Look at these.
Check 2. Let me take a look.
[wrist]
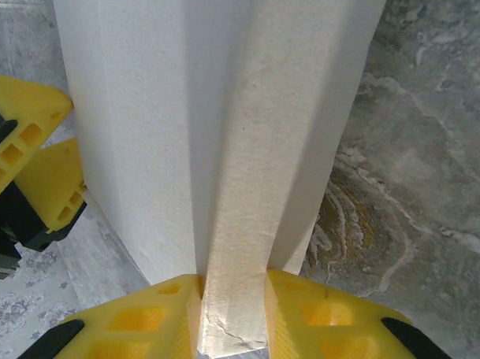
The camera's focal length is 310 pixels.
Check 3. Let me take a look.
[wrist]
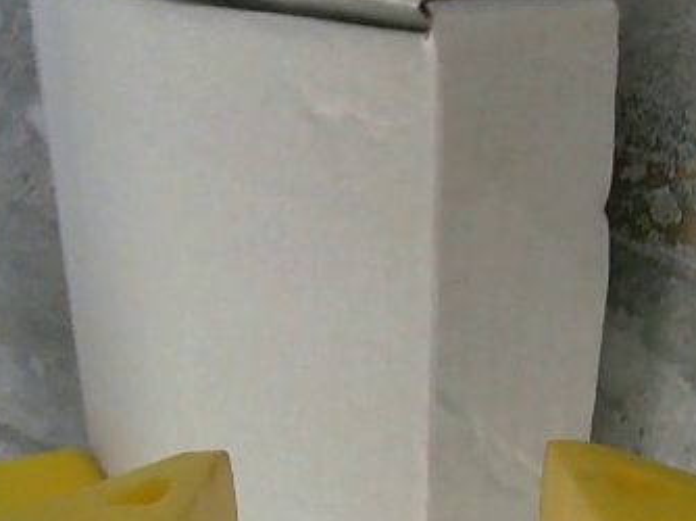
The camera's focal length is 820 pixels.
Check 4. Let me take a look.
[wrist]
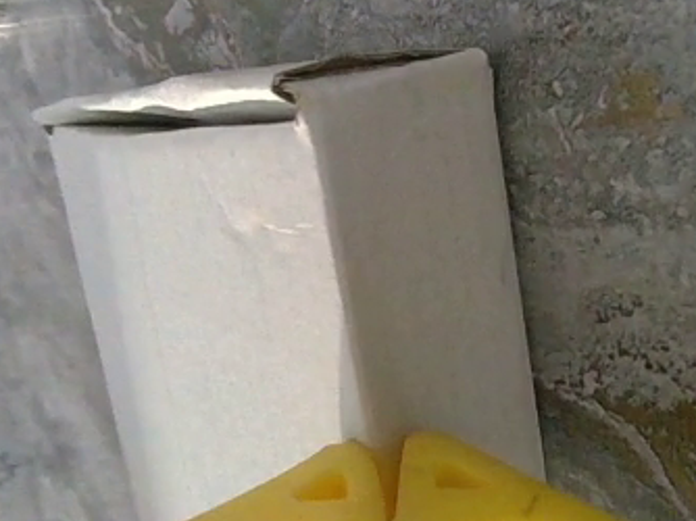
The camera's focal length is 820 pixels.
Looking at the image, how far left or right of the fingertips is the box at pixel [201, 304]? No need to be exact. 3 centimeters left
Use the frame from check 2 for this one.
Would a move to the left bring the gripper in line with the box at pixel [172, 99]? Yep
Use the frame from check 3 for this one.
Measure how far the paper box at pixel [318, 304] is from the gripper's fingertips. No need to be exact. About 4 centimeters
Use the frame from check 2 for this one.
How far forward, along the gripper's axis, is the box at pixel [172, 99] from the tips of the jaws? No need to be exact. About 2 centimeters
